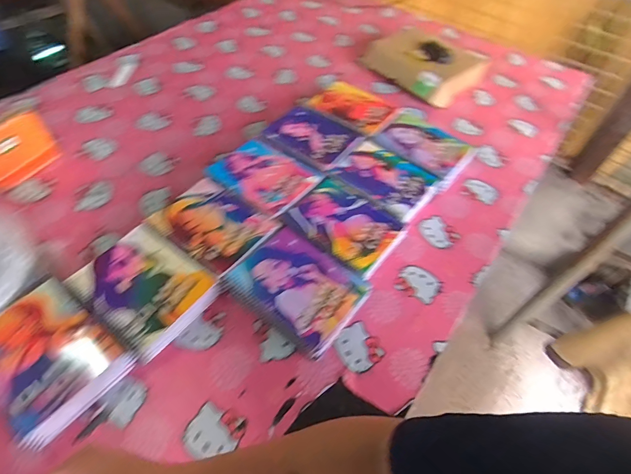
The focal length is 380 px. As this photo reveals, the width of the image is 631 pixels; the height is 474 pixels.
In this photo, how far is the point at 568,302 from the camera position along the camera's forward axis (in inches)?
72.11

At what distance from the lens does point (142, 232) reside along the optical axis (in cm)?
69.2

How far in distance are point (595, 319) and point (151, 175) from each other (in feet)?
6.547

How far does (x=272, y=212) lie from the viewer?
754mm

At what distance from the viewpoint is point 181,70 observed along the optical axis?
3.801ft

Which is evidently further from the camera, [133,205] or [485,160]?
[485,160]

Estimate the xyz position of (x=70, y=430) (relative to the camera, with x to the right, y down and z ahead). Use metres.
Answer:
(-0.342, 0.270, 0.527)

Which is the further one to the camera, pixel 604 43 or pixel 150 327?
pixel 604 43

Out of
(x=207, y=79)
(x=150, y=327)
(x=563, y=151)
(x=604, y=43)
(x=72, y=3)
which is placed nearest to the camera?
(x=150, y=327)

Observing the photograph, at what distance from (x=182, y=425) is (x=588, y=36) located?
1750 millimetres

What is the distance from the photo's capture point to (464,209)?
2.857ft

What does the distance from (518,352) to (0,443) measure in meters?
1.778

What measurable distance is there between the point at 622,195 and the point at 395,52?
1.351 meters

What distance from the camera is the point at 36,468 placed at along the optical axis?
50.1 centimetres

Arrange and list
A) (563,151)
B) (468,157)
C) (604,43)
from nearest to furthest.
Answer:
(468,157)
(604,43)
(563,151)

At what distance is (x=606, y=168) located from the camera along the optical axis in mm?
1606

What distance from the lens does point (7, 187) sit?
790 mm

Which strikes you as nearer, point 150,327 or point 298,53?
point 150,327

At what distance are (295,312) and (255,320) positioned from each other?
8.4 cm

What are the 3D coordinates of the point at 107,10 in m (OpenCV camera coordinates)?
(-1.183, -1.285, 2.141)

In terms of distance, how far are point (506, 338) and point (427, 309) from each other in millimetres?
1234

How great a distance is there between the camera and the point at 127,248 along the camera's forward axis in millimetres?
670

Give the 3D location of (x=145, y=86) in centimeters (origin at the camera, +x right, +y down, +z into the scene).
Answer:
(-49.4, -43.6, 109.4)
